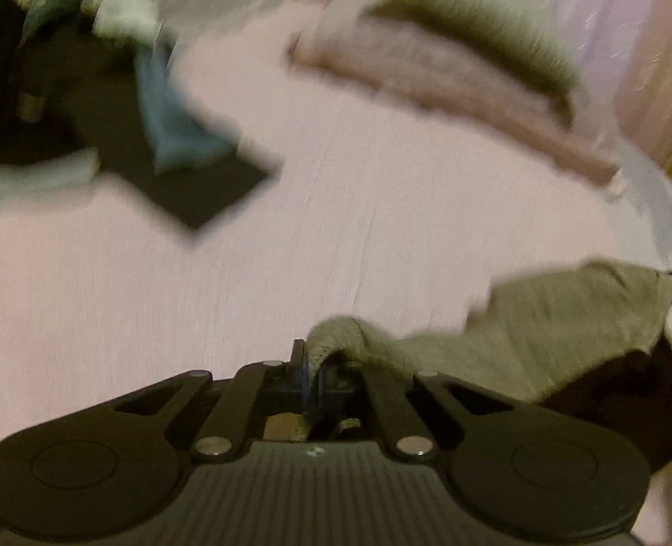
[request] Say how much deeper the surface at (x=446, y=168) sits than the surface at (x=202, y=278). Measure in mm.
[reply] Roughly 164 millimetres.
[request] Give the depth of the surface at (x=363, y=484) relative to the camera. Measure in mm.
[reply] Roughly 53 millimetres.
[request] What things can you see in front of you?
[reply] I can see a pale pink bed surface, a green cloth at my gripper, some dark and blue fabric, and a stack of pillows or folded fabric.
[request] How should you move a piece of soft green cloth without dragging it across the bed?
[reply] Grip it firmly and lift it clear
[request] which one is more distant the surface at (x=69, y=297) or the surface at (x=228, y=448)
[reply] The surface at (x=69, y=297).
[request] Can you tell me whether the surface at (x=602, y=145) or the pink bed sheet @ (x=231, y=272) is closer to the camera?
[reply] The pink bed sheet @ (x=231, y=272).
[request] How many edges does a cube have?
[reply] Twelve
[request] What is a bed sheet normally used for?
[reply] Covering a mattress
